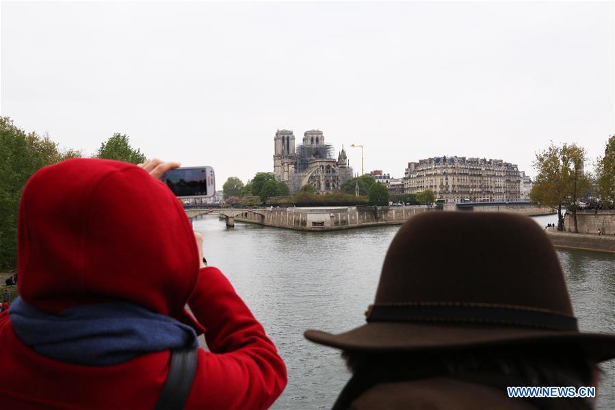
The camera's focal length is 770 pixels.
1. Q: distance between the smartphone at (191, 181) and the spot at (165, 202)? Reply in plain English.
Straight line: 0.14 metres.
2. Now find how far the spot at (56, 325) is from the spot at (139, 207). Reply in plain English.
The distance is about 0.30 metres.
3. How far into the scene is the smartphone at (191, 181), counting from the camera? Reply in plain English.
I'd estimate 1.74 metres.
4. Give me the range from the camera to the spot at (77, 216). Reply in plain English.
Somewhere near 1.61 metres.
